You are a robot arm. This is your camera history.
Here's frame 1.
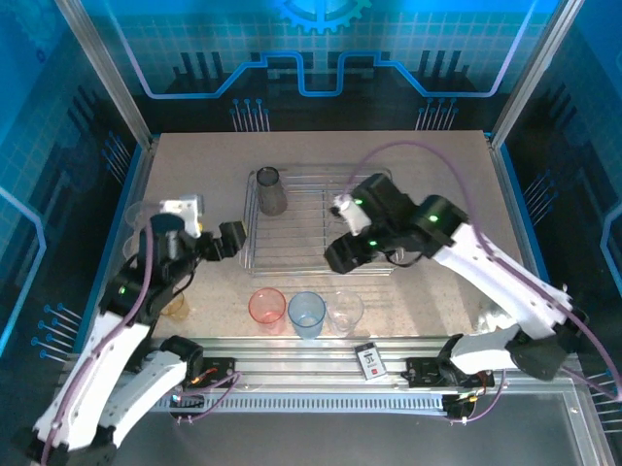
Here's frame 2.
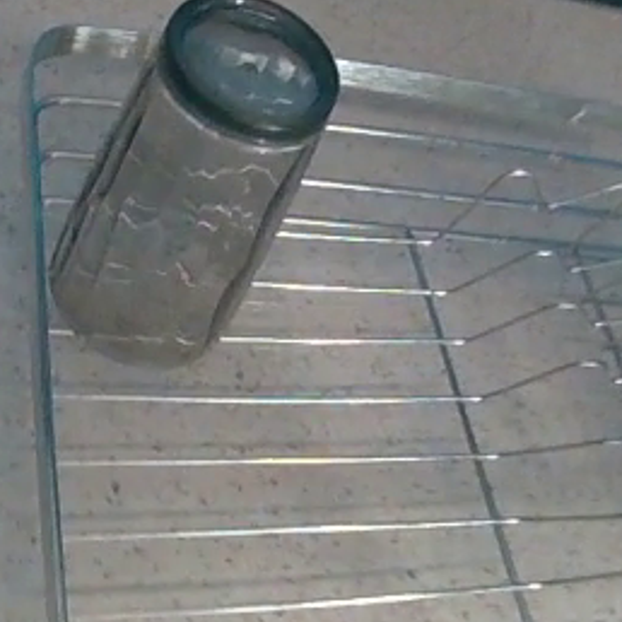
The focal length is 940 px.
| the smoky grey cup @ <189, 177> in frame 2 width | 7 cm |
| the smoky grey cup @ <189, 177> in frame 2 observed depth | 31 cm |
